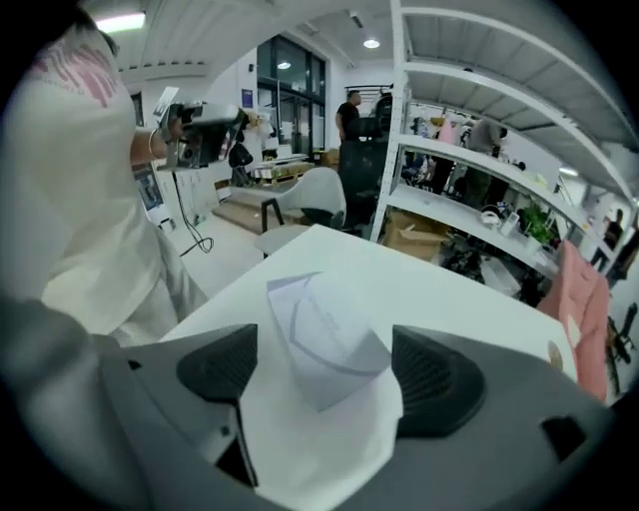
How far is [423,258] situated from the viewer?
3.367 feet

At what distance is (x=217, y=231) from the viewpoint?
179.6 centimetres

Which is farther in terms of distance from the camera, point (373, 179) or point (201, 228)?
point (201, 228)

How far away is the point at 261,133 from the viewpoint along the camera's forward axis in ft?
8.823

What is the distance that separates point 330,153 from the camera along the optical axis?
193.52 inches

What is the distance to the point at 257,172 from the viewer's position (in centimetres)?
256.4

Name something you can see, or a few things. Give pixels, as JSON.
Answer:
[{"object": "packet", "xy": [324, 324]}]

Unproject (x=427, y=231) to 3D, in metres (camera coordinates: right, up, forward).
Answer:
(0.811, 0.167, 0.994)

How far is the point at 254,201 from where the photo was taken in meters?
2.177

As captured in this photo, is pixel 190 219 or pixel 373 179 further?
pixel 190 219

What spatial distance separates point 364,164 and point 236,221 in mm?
1706

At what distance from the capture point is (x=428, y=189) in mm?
1396

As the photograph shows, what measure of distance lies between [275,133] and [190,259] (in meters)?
3.383

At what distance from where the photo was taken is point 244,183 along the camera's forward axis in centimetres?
262.0

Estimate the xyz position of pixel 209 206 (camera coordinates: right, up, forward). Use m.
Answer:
(-1.982, 0.836, 2.245)

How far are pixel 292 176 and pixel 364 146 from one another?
2.048m

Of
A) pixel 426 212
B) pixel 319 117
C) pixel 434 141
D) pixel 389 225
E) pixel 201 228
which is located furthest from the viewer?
pixel 319 117

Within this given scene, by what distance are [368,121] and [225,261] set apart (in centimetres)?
183.1
